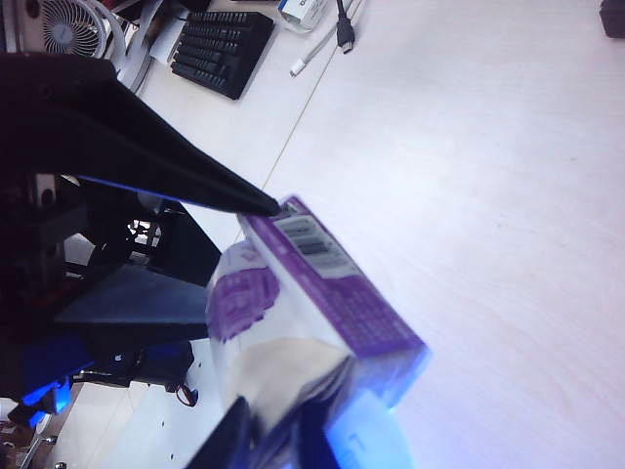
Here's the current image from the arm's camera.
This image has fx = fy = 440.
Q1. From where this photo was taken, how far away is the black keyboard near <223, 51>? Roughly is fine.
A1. 76 cm.

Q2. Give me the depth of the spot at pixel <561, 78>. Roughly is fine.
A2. 32 cm.

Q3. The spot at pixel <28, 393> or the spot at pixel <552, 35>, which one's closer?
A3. The spot at pixel <28, 393>.

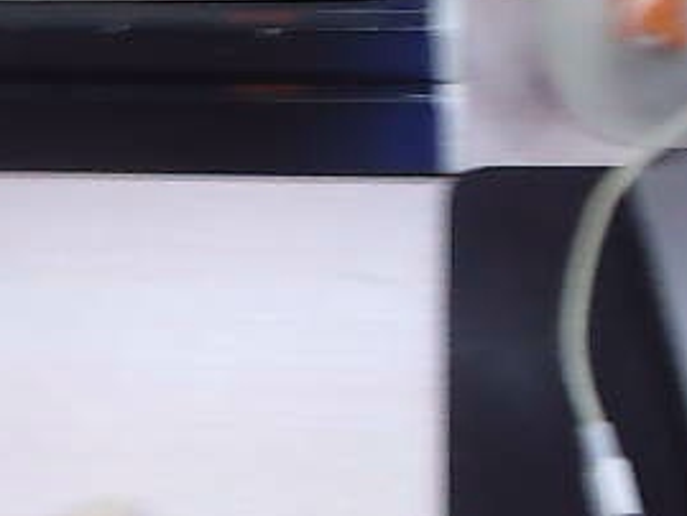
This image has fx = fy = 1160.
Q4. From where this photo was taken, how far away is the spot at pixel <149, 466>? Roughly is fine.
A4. 29 cm.

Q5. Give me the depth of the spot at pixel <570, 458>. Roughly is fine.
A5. 28 cm.

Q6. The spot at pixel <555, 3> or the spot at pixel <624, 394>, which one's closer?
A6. The spot at pixel <624, 394>.

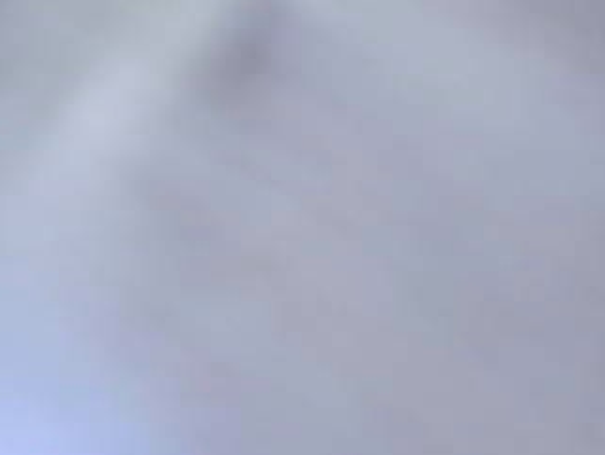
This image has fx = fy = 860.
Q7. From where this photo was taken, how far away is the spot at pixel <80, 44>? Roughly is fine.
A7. 37 cm.

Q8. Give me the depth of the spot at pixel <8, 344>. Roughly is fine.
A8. 33 cm.

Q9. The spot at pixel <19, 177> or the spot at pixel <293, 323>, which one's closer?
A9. The spot at pixel <293, 323>.

